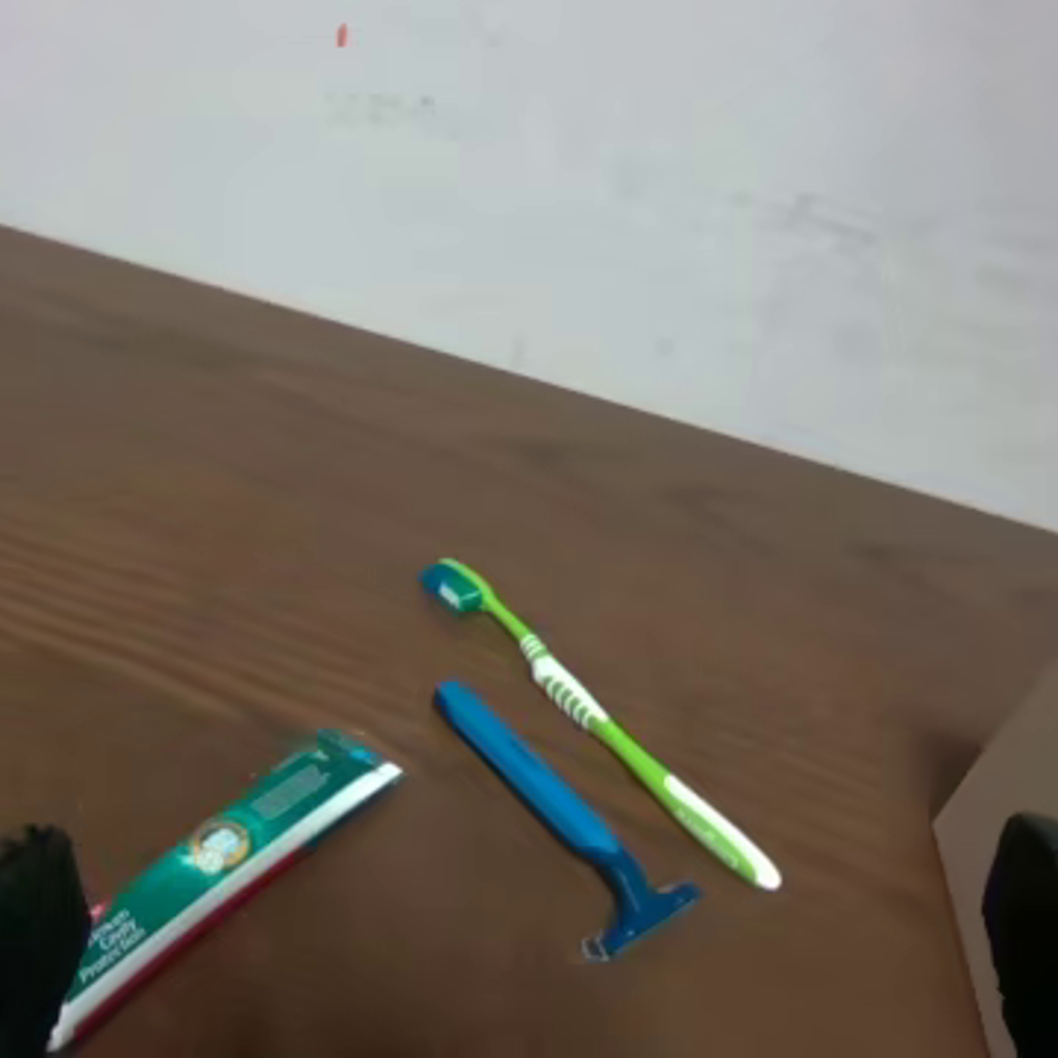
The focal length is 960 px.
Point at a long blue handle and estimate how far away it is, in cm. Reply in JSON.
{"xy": [483, 730], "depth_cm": 33.0}
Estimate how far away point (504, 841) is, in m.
0.31
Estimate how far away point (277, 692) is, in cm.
33.7
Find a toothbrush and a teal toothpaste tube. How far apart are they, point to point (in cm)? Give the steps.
Toothbrush: pixel (456, 586), depth ≈ 39.9 cm
Teal toothpaste tube: pixel (324, 780), depth ≈ 29.5 cm
Offset in the image plane ≈ 6.4 cm
Depth offset = 39.9 - 29.5 = 10.4 cm
Straight-line distance = √(offset in the image plane² + depth offset²) = √(6.4² + 10.4²) = 12.2 cm
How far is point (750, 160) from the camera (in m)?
0.53
